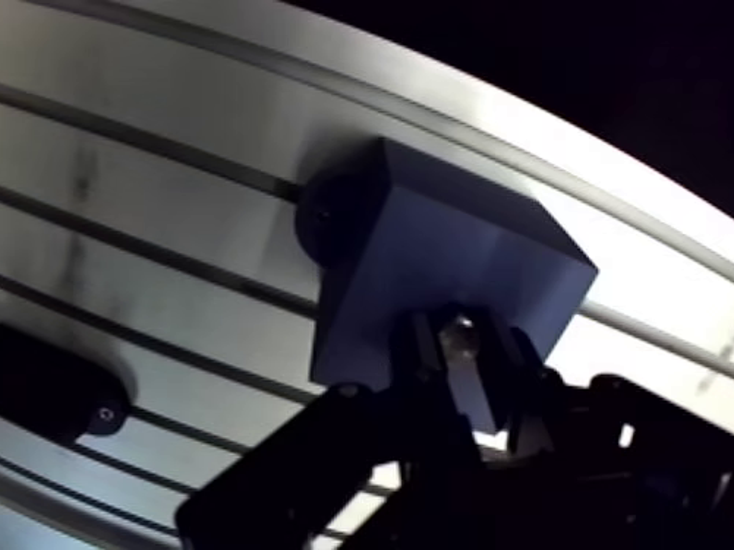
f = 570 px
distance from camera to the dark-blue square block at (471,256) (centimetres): 17
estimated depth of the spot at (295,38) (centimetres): 21
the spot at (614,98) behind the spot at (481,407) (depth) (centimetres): 3
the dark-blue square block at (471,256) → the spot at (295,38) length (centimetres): 11
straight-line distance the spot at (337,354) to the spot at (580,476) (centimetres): 10
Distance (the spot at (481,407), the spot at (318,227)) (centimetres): 10
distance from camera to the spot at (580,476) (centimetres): 9
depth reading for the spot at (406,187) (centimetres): 17
